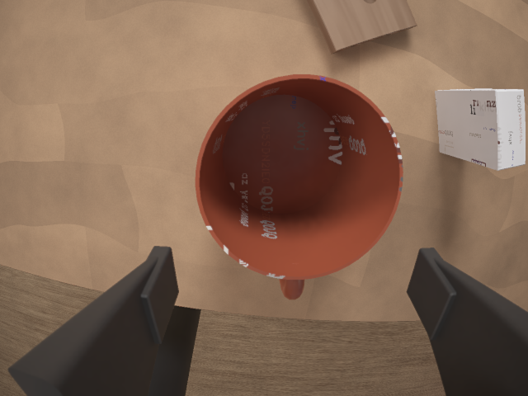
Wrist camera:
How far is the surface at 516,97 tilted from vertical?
90°
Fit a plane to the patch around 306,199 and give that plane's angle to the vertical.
90°
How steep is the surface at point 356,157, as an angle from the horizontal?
86°
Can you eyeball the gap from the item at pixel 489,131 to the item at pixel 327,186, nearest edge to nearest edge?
3 inches
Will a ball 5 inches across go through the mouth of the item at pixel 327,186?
no
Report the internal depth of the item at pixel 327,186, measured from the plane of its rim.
3 inches
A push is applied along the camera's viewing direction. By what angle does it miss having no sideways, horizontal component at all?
17°
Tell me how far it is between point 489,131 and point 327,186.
4 inches
